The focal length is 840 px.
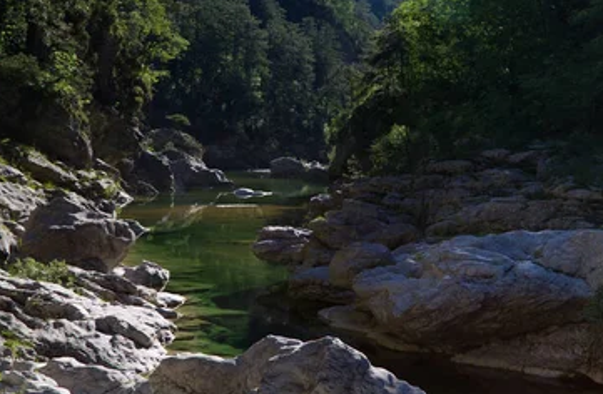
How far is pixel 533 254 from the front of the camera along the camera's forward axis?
62.8 feet

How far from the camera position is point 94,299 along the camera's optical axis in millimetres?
20111

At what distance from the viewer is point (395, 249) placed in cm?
2588

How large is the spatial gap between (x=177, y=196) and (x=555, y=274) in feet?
138

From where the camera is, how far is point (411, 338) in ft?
64.3

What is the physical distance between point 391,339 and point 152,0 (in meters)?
42.1

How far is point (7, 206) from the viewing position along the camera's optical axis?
2399 centimetres

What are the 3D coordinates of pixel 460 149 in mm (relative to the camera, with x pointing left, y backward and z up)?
(-6369, -33302, 1911)

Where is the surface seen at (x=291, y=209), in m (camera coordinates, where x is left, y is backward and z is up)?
(0.57, -49.93, -0.74)

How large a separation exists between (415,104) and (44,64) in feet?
60.4

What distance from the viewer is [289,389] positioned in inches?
400

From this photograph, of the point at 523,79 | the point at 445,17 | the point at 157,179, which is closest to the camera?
the point at 523,79

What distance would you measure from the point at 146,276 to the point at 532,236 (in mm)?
11986

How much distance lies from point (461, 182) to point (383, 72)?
2278cm

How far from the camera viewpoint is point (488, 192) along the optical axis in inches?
1082

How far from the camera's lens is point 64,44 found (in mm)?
39110

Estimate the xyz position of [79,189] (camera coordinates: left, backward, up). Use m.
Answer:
(8.49, -33.04, 0.29)

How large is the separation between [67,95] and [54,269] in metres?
17.3

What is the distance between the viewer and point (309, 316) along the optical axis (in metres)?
23.7

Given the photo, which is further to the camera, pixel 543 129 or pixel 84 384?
pixel 543 129

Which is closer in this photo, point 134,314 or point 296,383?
point 296,383

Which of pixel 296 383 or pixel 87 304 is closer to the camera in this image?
pixel 296 383

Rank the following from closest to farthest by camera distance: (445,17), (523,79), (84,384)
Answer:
1. (84,384)
2. (523,79)
3. (445,17)
